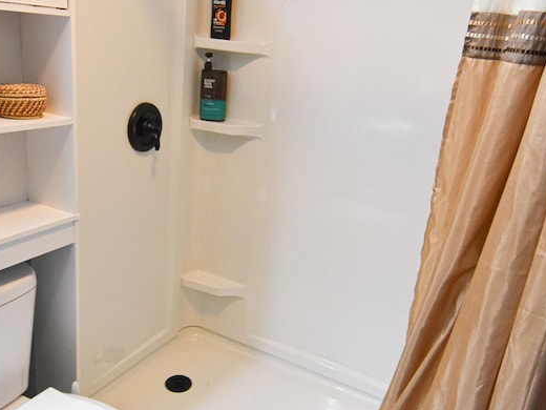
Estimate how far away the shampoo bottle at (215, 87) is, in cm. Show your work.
Edge pixels: (210, 52), (207, 121)
Physical span: about 27.7 cm
Span in the image = sqrt((210 - 207)^2 + (121 - 52)^2) = 69 px
Focal length: about 520 px
Distance = focal length * physical span / span in the image = 520 * 27.7 / 69 = 208.8 cm
